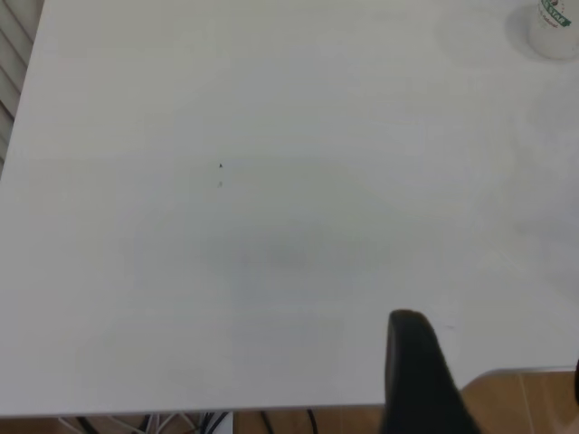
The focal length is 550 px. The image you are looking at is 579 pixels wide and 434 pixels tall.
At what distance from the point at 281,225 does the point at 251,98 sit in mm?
157

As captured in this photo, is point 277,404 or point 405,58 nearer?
point 277,404

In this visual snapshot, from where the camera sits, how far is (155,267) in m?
0.52

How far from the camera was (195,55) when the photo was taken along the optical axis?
2.056ft

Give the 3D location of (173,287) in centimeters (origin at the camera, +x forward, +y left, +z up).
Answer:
(50.5, 11.1, -5.9)

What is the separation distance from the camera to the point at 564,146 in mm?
562

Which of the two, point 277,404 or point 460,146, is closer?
point 277,404

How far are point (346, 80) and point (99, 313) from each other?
347 mm

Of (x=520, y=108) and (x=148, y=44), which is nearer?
(x=520, y=108)

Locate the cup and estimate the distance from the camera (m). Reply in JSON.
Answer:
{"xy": [553, 27], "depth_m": 0.578}

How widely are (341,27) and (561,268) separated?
1.156ft

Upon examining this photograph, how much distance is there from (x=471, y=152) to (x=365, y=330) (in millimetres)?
217

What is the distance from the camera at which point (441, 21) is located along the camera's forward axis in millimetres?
640

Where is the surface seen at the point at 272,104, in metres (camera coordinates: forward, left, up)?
(0.594, 0.025, 0.128)

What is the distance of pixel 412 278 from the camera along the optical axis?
504 millimetres

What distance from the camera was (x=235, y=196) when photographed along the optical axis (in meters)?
0.55

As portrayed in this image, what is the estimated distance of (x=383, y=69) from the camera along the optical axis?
0.61 meters

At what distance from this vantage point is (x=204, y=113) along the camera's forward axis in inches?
23.27
